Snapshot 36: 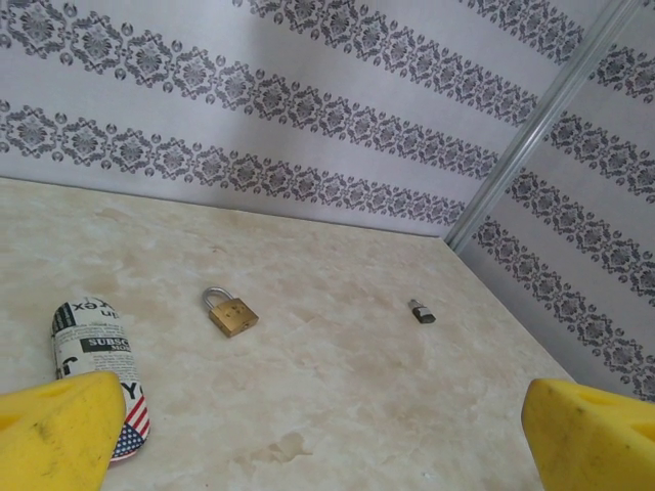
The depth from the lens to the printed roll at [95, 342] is 35.5 cm.
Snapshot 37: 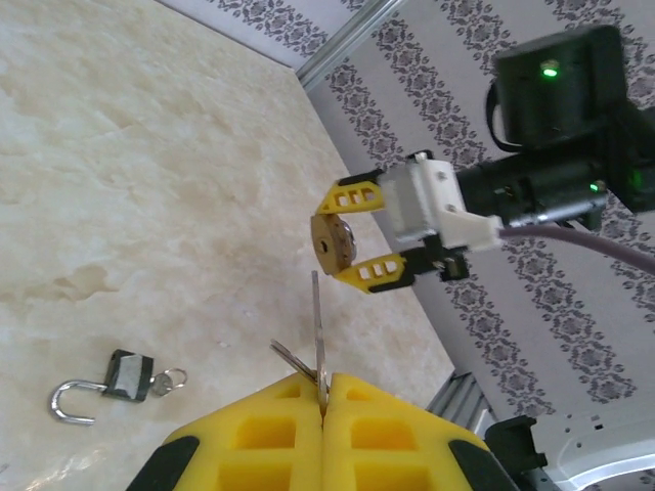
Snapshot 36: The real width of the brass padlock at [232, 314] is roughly 4.6 cm.
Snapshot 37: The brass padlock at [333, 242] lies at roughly 31.1 cm from the camera.
